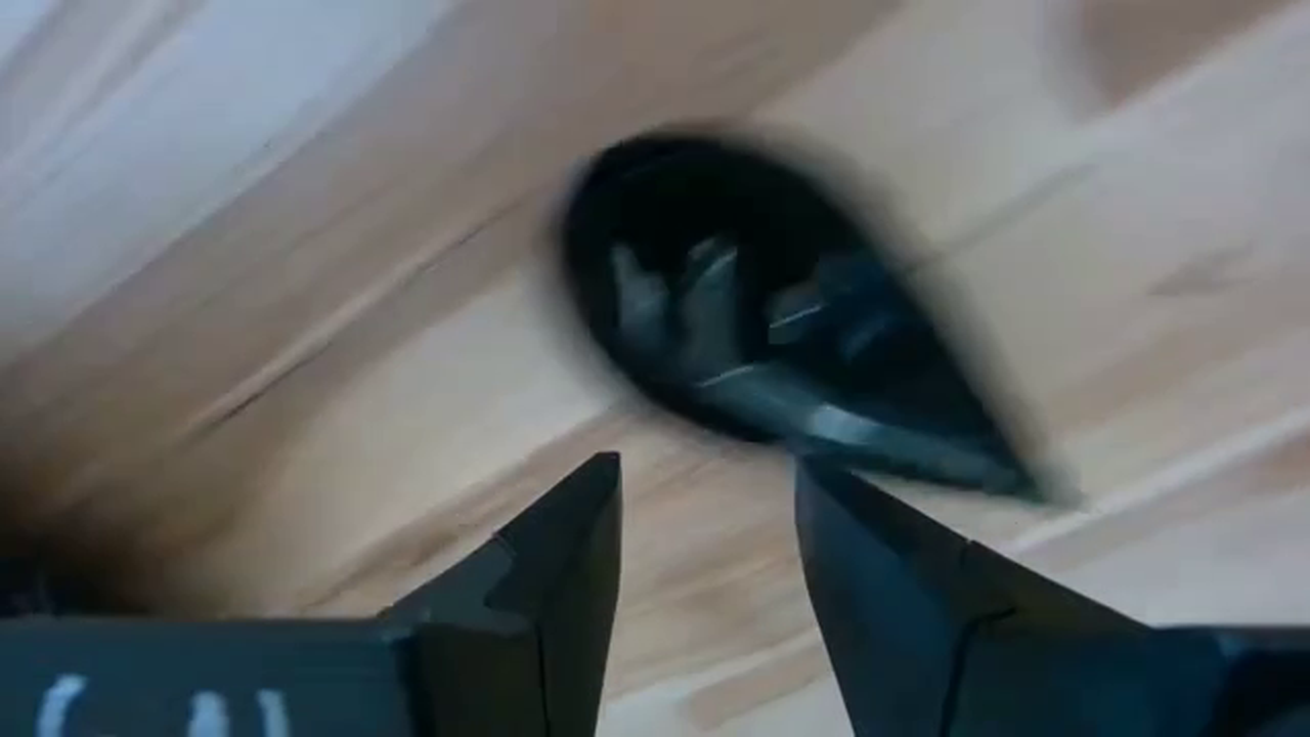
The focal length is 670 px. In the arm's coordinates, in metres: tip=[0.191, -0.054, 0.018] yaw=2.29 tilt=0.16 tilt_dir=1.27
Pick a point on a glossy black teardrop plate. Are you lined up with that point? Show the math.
Glossy black teardrop plate: pixel (789, 330)
Where the gripper would land: (706, 435)
Error right in the image ≈ 0.015 m
Error up in the image ≈ 0.020 m
Image right, in the arm's axes = (cos(yaw), sin(yaw)) = (cos(2.29), sin(2.29)) = (-0.659, 0.752)
Image up, in the arm's axes = (-sin(yaw), cos(yaw)) = (-0.752, -0.659)
Move = error right × image right + error up × image up = 0.015 × (-0.659, 0.752) + 0.020 × (-0.752, -0.659) = (-0.025, -0.002) m
Goal = tip + move = (0.191, -0.054) + (-0.025, -0.002) = (0.166, -0.056) m
Length of the move = √((-0.025)² + (-0.002)²) = 0.025 m
Lined up (within 0.02 m)? 0.025 ≥ 0.02, so no
